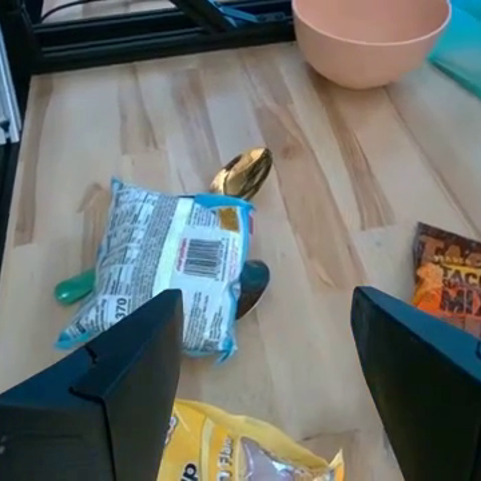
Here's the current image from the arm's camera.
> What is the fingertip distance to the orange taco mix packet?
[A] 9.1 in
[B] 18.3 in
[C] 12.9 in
[A] 9.1 in
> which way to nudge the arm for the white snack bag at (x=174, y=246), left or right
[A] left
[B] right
[A] left
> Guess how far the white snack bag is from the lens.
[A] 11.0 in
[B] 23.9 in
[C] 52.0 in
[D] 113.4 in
[A] 11.0 in
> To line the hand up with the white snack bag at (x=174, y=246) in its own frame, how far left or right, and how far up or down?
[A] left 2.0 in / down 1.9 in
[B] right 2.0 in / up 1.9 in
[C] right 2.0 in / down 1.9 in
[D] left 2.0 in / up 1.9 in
[A] left 2.0 in / down 1.9 in
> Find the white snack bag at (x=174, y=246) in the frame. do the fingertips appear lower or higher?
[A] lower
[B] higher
[A] lower
